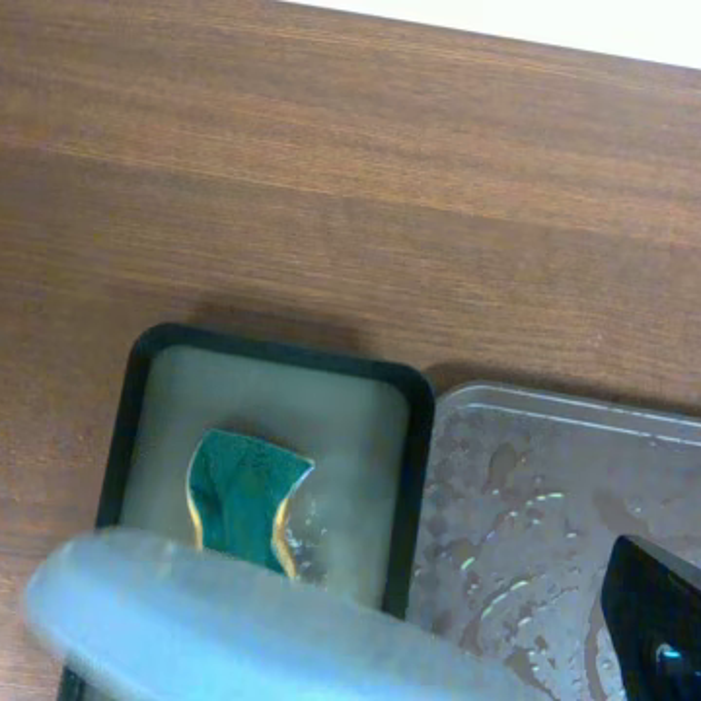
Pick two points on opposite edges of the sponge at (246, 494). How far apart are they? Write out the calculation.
Physical span ≈ 7.0 cm
Edges: (235, 555), (258, 439)
Span in pixels = √((258 - 235)² + (555 - 439)²) = 118 px
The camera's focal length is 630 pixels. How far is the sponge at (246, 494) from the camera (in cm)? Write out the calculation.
Depth = focal length × physical span / span in pixels = 630 × 7.0 / 118 = 37.4 cm
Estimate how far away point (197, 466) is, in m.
0.381
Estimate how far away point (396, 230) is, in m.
0.457
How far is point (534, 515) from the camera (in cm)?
42.0
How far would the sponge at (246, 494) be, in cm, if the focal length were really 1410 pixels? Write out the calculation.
Depth = focal length × physical span / span in pixels = 1410 × 7.0 / 118 = 83.6 cm
